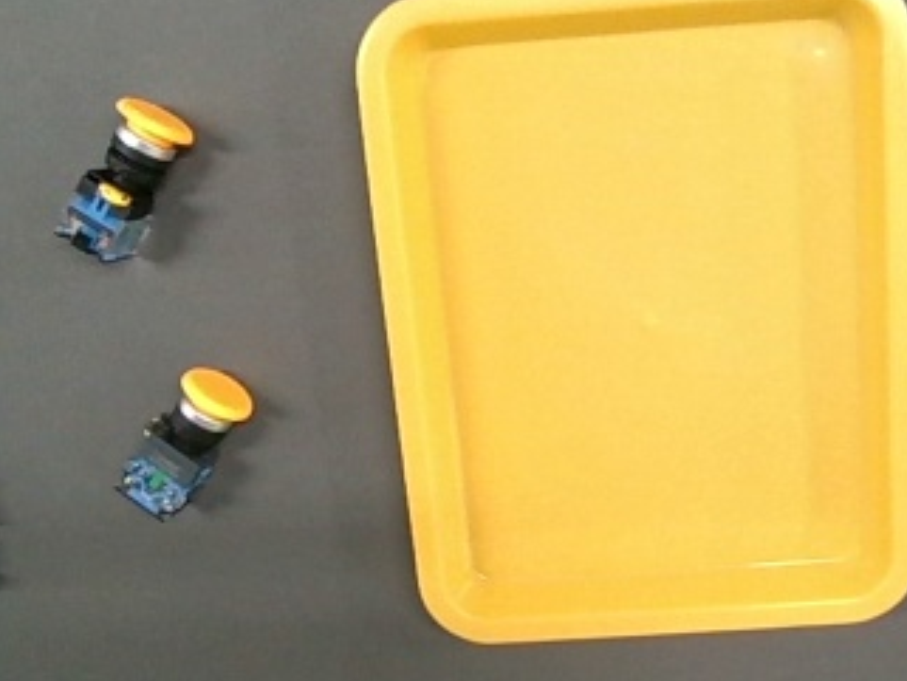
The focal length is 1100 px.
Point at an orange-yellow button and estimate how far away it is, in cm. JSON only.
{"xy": [210, 388], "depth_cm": 57.3}
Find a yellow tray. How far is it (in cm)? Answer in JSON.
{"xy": [645, 204], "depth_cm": 55.9}
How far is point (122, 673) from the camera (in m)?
0.638
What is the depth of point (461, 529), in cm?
59.7
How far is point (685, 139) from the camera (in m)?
0.550
